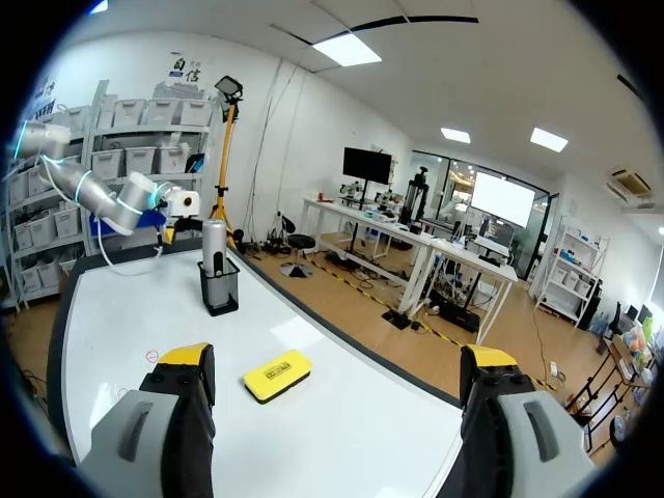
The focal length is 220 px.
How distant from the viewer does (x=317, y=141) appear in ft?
9.88

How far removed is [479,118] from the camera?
8.175 feet

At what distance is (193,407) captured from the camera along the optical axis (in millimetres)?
44

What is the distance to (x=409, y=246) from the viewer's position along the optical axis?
421.1 centimetres

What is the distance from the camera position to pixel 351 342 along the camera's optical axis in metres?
0.42

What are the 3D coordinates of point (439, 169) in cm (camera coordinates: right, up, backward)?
(270.3, 223.8, -505.5)

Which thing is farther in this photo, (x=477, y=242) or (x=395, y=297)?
(x=395, y=297)

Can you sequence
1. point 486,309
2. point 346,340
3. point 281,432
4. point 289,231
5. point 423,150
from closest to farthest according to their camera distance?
1. point 281,432
2. point 346,340
3. point 289,231
4. point 486,309
5. point 423,150

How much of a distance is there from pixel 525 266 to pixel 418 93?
475.3cm

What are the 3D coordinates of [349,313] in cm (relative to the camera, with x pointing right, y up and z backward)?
(10.1, -51.7, -184.3)

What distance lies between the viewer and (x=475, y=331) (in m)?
1.79

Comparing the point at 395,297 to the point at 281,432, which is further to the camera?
the point at 395,297

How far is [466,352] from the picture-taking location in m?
0.08

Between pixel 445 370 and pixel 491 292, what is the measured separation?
1.51 m

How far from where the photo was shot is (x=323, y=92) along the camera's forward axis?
269.3 centimetres

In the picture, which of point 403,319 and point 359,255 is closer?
point 403,319

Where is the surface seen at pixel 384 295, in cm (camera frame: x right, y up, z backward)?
(49.7, -43.6, -225.5)

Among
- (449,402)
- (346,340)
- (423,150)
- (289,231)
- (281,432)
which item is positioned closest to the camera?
(281,432)

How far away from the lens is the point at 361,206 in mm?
2465

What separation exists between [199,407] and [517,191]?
221.5 centimetres

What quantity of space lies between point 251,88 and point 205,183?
128.1 centimetres

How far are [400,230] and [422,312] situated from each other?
2.866 ft

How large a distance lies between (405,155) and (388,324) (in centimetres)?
479.2
